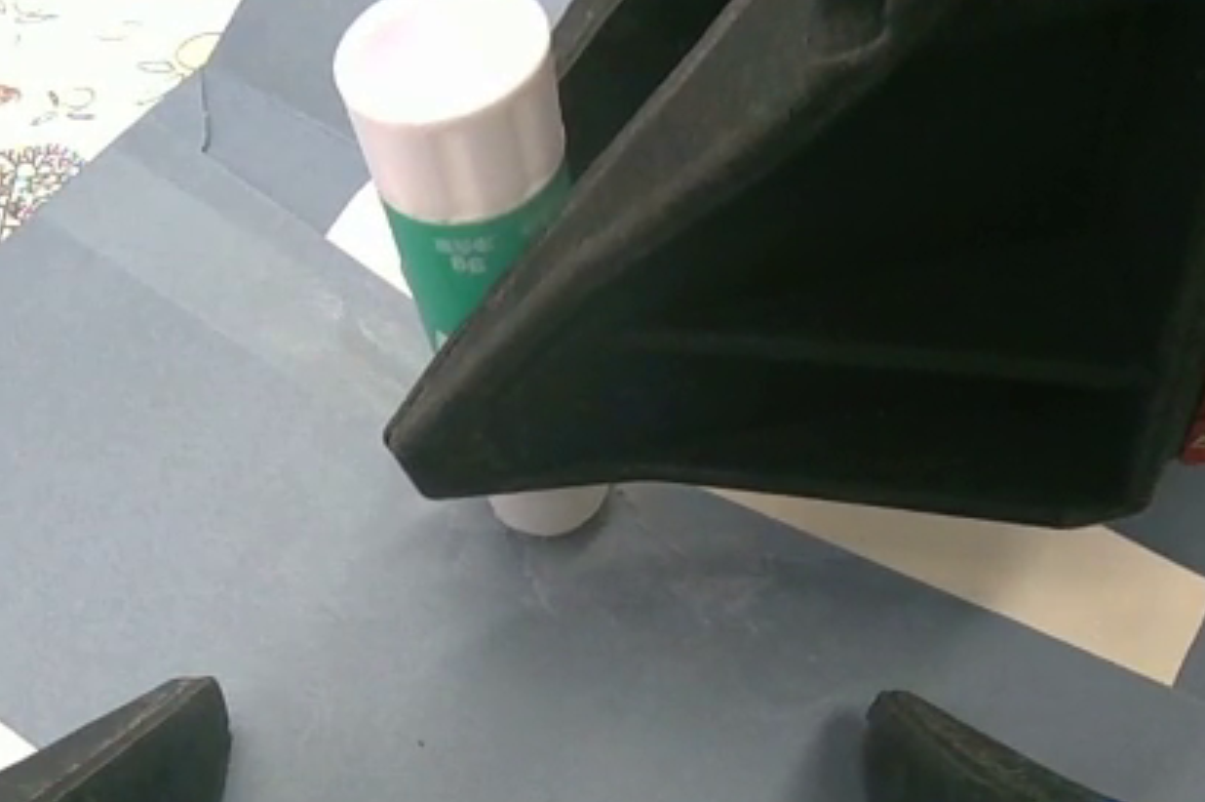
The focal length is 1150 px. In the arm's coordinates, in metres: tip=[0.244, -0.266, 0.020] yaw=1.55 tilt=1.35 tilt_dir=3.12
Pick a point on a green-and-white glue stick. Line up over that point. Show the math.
Green-and-white glue stick: pixel (443, 68)
Spot straight below the gripper: (541, 725)
Error right in the image ~ -0.011 m
Error up in the image ~ 0.035 m
Image right, in the arm's axes = (cos(yaw), sin(yaw)) = (cos(1.55), sin(1.55)) = (0.021, 1.000)
Image up, in the arm's axes = (-sin(yaw), cos(yaw)) = (-1.000, 0.021)
Move = error right * image right + error up * image up = -0.011 * (0.021, 1.000) + 0.035 * (-1.000, 0.021) = (-0.035, -0.010) m
Goal = tip + move = (0.244, -0.266) + (-0.035, -0.010) = (0.209, -0.276) m
Length of the move = sqrt((-0.035)**2 + (-0.010)**2) = 0.036 m
Lined up to begin with (within 0.02 m)? 0.036 >= 0.02, so no
